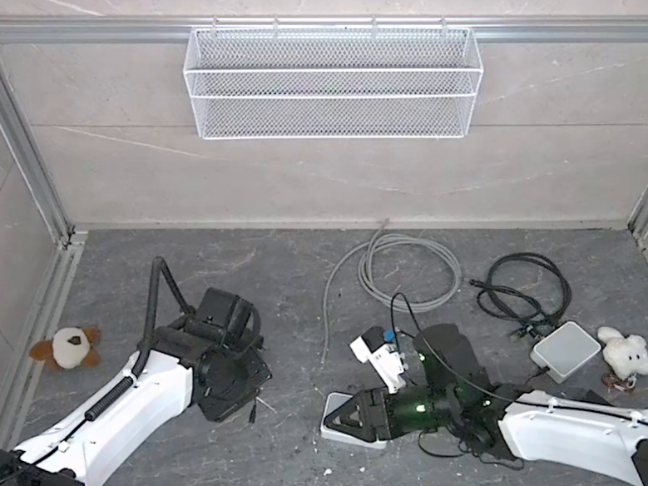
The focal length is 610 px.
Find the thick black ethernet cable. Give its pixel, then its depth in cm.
(526, 288), 113.1 cm
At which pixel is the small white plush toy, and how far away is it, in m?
(627, 355), 1.002 m
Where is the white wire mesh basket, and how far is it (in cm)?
(223, 67), 94.1 cm
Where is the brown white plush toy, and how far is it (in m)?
(70, 348), 1.014 m
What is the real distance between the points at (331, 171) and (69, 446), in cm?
80.2
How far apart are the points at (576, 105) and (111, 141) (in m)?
0.836
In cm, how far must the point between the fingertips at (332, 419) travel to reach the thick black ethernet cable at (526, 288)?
49.8
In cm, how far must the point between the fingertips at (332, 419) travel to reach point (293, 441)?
12.3
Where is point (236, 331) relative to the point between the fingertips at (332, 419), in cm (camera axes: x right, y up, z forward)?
-11.6, 13.3, -12.1
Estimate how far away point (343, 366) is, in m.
1.028
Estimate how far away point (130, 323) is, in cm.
108.5
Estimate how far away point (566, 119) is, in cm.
108.5
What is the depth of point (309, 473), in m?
0.907
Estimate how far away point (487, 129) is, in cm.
108.9
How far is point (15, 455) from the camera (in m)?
0.465
